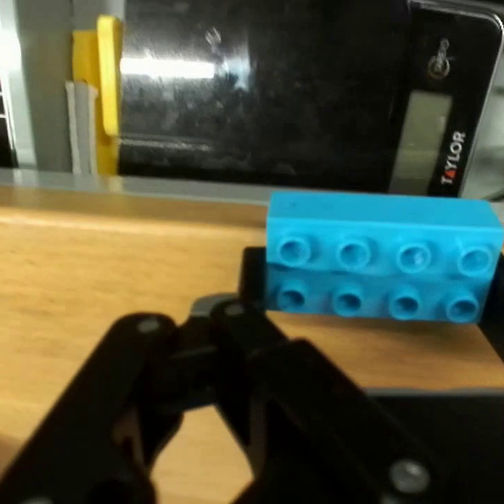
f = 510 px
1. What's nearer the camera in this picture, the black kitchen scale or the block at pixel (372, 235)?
The block.
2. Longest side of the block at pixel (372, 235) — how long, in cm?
6.4 centimetres.
